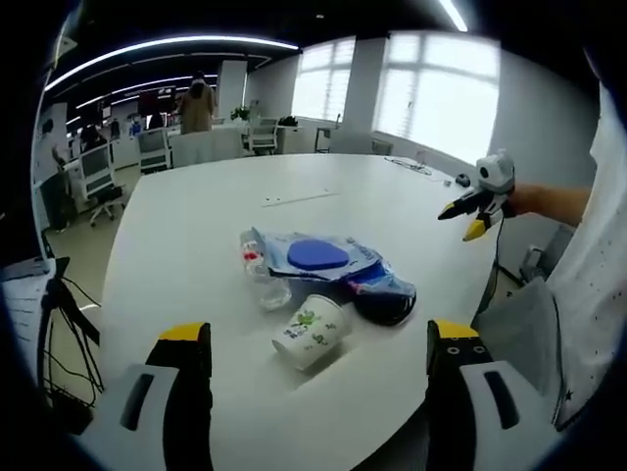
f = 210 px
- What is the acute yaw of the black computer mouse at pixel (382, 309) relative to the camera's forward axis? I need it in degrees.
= 85
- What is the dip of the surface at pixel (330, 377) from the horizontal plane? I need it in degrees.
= 0
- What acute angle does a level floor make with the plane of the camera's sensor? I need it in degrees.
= 57
